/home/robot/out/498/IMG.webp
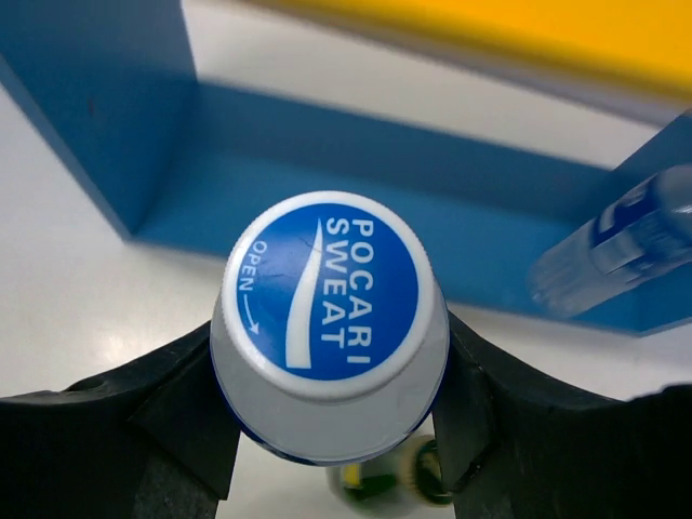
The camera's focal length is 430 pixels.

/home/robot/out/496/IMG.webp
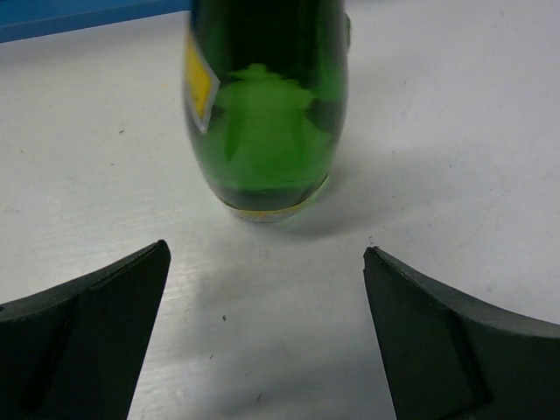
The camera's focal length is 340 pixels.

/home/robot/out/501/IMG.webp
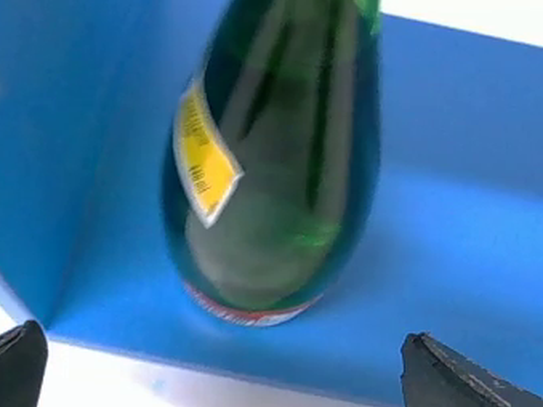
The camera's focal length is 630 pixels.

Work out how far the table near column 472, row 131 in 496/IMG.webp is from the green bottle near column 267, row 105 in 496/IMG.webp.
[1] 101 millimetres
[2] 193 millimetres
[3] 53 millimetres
[2] 193 millimetres
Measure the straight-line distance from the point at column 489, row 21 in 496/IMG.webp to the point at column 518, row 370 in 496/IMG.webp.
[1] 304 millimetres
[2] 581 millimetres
[1] 304 millimetres
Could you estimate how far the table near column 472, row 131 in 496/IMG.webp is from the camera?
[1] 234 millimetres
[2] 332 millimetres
[1] 234 millimetres
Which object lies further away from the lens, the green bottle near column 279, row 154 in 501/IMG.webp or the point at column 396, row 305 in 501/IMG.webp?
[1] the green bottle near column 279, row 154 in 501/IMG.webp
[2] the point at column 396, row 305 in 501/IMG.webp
[2] the point at column 396, row 305 in 501/IMG.webp
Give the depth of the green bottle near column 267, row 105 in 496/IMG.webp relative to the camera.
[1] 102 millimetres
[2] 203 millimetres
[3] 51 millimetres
[1] 102 millimetres
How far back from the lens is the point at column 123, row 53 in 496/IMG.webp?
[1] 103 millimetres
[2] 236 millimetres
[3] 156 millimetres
[2] 236 millimetres
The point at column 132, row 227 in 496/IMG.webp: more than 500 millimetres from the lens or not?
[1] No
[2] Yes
[1] No
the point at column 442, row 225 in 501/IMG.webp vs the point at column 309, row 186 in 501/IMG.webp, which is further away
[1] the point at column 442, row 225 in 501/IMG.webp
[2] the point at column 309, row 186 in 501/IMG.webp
[1] the point at column 442, row 225 in 501/IMG.webp
